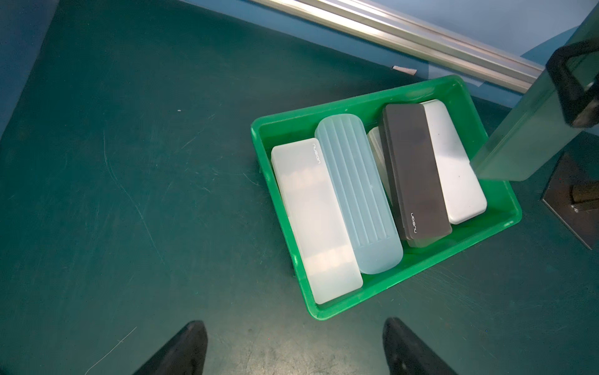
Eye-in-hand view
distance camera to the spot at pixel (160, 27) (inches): 12.8
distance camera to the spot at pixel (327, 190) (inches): 10.9
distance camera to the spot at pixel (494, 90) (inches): 16.6
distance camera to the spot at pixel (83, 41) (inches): 11.8
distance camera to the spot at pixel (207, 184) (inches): 11.7
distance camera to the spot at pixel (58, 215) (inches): 10.2
